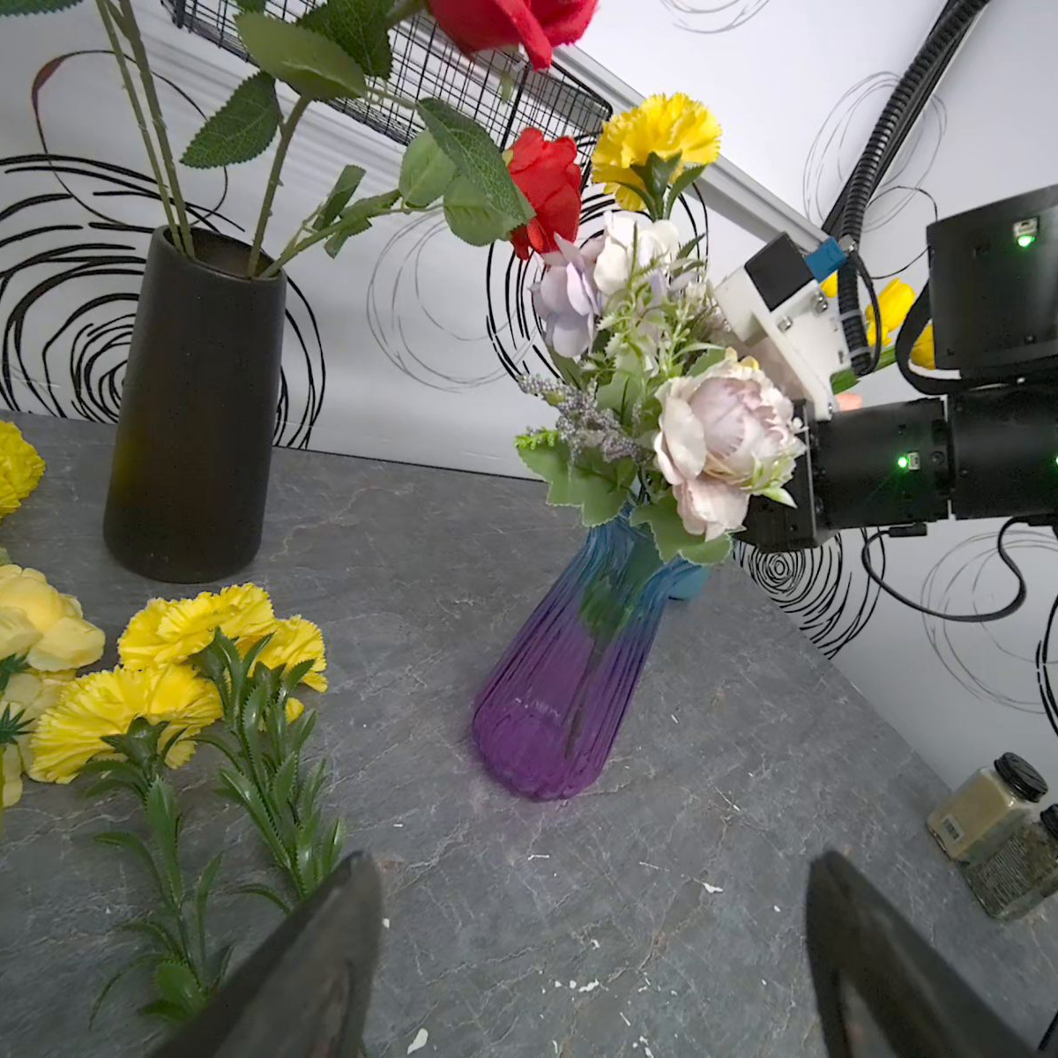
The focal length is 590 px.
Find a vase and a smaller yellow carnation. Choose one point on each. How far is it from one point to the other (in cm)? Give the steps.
Vase: at (199, 394), depth ≈ 36.3 cm
Smaller yellow carnation: at (105, 699), depth ≈ 28.2 cm
Difference across the image ≈ 15.4 cm
Depth difference = 36.3 - 28.2 = 8.1 cm
Straight-line distance = sqrt(difference across the image^2 + depth difference^2) = sqrt(15.4^2 + 8.1^2) = 17.4 cm
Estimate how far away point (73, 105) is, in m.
0.44
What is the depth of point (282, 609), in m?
0.45
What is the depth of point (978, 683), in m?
0.72
